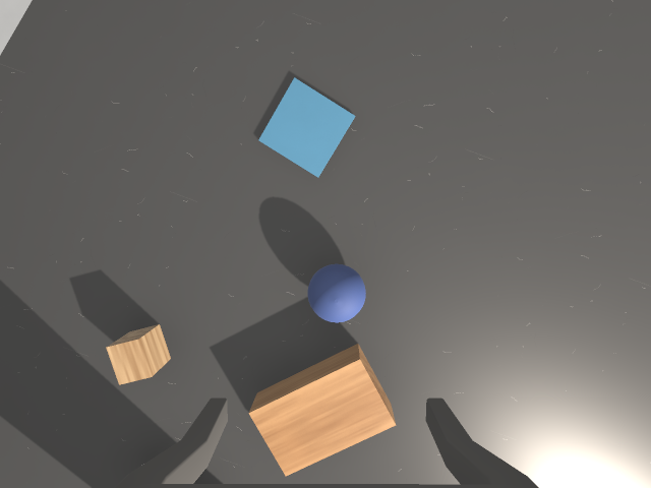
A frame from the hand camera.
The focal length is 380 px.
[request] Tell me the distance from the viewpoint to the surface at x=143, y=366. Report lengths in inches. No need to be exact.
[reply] Roughly 11 in.
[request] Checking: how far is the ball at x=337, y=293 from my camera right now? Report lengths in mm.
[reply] Close to 260 mm.
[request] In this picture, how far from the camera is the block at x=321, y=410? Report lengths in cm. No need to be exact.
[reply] Around 29 cm.
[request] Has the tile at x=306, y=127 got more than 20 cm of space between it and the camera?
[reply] yep
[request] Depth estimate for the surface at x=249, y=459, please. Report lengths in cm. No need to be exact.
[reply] Maybe 33 cm.
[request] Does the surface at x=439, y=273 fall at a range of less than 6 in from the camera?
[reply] nope
